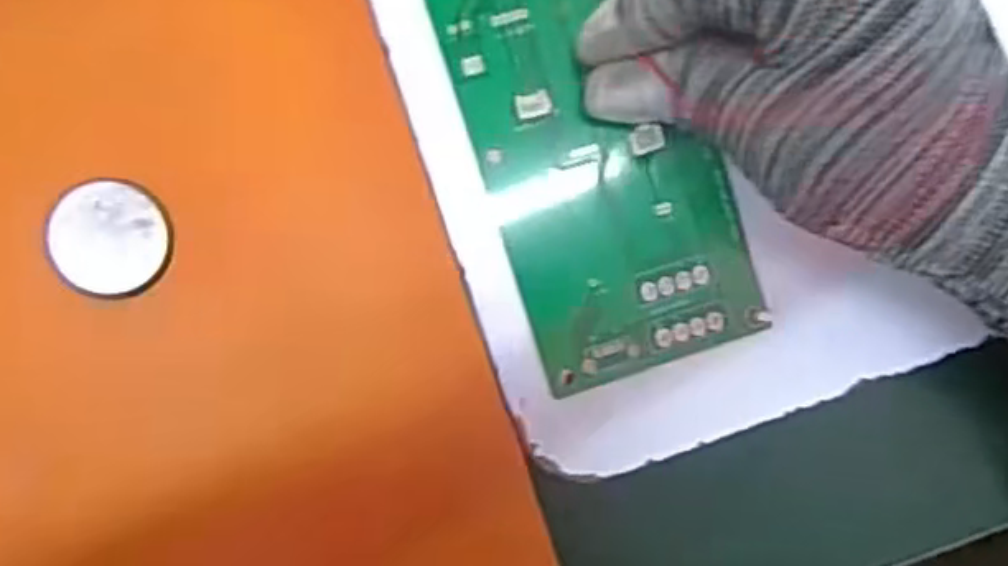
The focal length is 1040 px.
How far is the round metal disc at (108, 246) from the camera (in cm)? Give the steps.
Opposite edges: (43, 239), (174, 239)
Real size: about 3.3 cm
Size in the image = 174 - 43 = 131 px
Depth = focal length * real size / size in the image = 1040 * 3.3 / 131 = 26.2 cm
